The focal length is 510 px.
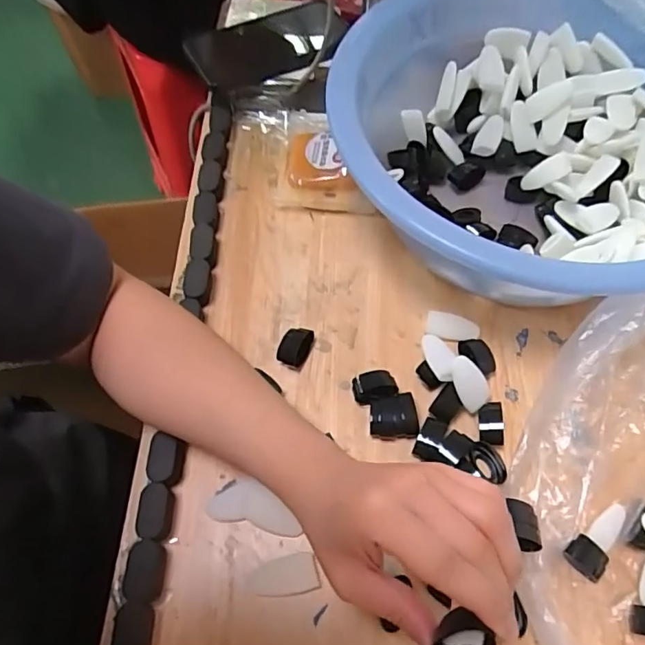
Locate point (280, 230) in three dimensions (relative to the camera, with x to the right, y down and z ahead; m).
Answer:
(-0.037, -0.083, 0.493)

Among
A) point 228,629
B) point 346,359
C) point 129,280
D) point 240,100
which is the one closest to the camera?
point 228,629

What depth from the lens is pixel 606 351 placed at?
0.320m

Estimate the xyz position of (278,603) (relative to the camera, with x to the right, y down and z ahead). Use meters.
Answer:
(-0.028, 0.184, 0.317)

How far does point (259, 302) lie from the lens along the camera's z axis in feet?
1.459

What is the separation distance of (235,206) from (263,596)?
344mm

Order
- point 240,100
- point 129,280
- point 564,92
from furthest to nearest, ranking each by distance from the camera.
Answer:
1. point 240,100
2. point 564,92
3. point 129,280

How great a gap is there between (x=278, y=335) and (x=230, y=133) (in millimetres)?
244

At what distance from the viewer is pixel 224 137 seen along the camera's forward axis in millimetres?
540

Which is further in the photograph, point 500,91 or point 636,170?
point 500,91

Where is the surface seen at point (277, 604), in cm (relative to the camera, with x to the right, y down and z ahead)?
(-2.9, 18.5, 31.7)

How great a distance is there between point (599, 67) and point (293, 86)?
29.5 centimetres

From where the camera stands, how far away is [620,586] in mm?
305

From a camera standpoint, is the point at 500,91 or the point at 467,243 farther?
the point at 500,91

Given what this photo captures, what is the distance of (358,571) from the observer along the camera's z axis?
0.769ft

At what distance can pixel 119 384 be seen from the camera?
347mm

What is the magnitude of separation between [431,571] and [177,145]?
112.4 centimetres

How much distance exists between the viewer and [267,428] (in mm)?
306

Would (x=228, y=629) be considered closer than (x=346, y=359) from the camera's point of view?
Yes

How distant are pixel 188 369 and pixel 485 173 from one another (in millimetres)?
356

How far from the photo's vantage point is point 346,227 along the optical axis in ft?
1.611

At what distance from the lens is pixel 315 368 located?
410mm

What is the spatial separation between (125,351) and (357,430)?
0.169 meters
